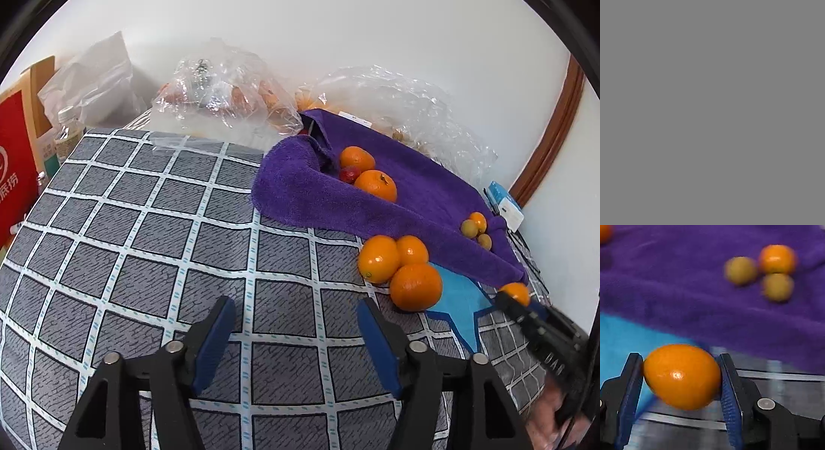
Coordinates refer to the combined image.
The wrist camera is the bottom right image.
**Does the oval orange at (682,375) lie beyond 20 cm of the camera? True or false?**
False.

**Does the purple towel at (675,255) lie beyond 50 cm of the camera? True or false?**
False.

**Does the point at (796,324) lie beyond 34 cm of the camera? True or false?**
False.

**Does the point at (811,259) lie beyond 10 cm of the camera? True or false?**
True.

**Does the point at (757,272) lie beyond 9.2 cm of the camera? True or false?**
True.

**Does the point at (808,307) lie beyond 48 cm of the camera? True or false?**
False.

